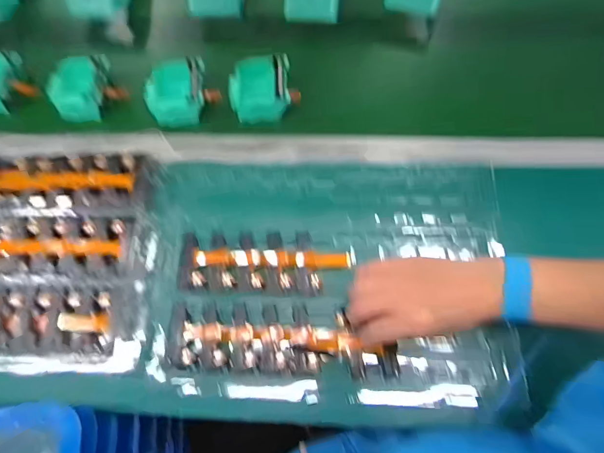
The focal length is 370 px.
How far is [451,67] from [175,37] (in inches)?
23.84

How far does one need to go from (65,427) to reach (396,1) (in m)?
0.674

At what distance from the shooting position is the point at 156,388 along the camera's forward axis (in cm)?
38.5

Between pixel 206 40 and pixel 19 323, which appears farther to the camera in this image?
pixel 206 40

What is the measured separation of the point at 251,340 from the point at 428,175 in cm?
28.1

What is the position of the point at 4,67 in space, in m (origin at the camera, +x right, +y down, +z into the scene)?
(-0.423, -0.225, 0.525)

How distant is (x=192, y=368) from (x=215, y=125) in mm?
334

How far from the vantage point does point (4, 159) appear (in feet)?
1.525

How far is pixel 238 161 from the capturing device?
0.474 metres

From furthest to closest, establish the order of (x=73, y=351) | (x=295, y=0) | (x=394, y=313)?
1. (x=295, y=0)
2. (x=73, y=351)
3. (x=394, y=313)

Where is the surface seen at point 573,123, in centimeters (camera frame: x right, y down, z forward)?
(47.3, -18.0, 65.6)

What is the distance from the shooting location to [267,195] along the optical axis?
17.97 inches

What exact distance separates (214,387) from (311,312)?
12.7cm

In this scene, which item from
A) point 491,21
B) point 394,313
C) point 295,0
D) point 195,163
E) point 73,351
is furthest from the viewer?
point 491,21

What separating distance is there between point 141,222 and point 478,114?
2.446 feet

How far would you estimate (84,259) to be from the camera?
0.419m

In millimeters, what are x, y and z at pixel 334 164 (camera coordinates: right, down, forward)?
(39, -75, 450)

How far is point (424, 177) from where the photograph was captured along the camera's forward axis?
45.3cm

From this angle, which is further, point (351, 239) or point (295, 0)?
point (295, 0)

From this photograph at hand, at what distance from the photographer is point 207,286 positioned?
41.8 centimetres

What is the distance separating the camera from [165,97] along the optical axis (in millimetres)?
496

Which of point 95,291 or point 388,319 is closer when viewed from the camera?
point 388,319

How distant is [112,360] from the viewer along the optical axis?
15.25 inches
